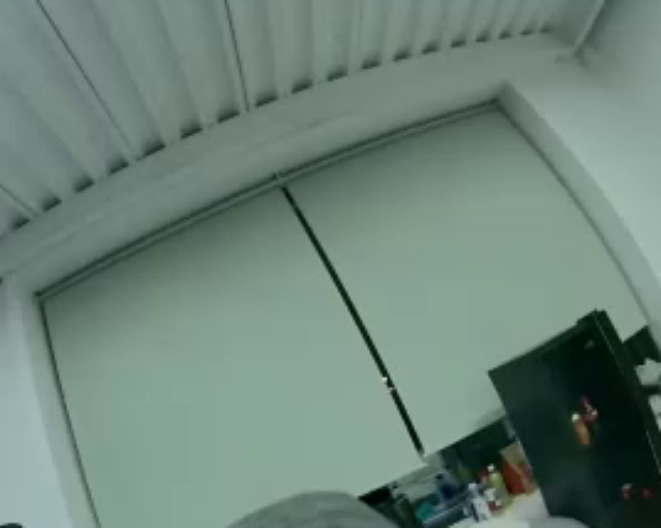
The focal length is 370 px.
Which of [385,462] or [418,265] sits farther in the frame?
[418,265]

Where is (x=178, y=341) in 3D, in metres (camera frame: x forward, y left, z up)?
(1.850, 0.806, -0.400)

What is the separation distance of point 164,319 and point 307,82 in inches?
65.36

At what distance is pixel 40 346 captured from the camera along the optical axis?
1703 mm

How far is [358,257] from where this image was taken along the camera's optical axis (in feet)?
7.006

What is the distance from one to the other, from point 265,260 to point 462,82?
5.771ft

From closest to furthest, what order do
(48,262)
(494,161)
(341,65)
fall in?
(48,262) → (341,65) → (494,161)

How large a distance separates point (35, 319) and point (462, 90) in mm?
3111

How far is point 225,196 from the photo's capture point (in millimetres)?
2266

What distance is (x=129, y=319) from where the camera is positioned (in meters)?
1.889

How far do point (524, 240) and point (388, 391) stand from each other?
1.247m

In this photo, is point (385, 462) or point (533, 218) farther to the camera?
point (533, 218)

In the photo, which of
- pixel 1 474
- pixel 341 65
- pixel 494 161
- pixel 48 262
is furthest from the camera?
pixel 494 161

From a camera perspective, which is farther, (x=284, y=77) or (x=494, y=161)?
(x=494, y=161)

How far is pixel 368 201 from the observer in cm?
231.0

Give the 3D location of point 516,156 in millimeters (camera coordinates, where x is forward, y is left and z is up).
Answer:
(2570, -1262, 747)

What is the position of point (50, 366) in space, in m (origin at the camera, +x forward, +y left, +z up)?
(1.706, 1.616, -0.538)

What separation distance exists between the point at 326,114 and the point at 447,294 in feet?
4.026

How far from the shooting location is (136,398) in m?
1.689

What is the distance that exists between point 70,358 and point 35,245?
0.725 m

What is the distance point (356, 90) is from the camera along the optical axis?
2.348 meters

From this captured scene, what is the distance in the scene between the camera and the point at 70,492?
1.309 m

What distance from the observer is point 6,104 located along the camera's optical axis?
1.301 m
